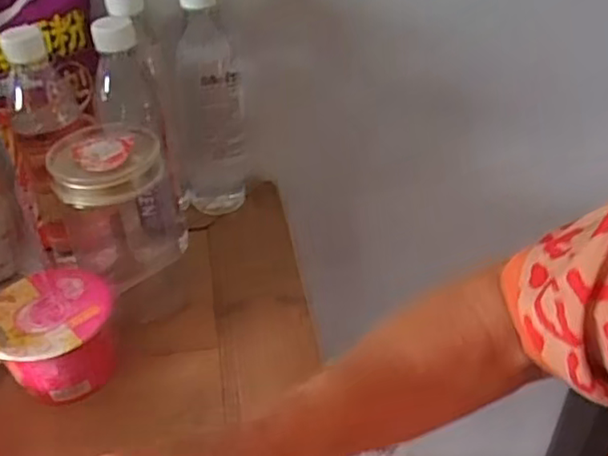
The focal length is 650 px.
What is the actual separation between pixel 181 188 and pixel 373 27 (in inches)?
11.73

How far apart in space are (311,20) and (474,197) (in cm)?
30.8

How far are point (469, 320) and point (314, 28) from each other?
0.44 meters

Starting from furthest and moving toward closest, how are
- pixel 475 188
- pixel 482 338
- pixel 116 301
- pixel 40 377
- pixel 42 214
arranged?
pixel 475 188
pixel 42 214
pixel 116 301
pixel 40 377
pixel 482 338

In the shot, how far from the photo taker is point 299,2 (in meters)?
0.64

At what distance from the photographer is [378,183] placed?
30.40 inches

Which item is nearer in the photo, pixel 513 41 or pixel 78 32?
pixel 78 32

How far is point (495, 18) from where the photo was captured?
26.66 inches

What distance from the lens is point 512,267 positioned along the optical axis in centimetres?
36.4

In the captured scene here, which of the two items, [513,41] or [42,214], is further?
[513,41]

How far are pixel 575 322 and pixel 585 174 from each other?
0.60 m

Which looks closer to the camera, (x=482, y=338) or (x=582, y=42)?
(x=482, y=338)

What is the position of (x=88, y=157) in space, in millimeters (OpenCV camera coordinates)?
(-163, -53, 486)

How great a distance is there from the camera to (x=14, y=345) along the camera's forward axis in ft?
1.47

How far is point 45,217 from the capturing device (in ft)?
2.02

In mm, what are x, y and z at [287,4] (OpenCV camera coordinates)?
(-17, -205, 628)

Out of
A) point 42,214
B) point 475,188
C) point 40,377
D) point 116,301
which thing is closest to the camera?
point 40,377

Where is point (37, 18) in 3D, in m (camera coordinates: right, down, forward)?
(-0.230, -0.179, 0.560)

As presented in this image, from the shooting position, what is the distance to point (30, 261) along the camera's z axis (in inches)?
22.98

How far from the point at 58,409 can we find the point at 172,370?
94 mm

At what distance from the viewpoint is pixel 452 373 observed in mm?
343

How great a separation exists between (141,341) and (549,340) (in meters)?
0.33

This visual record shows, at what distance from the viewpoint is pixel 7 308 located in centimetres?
48.1
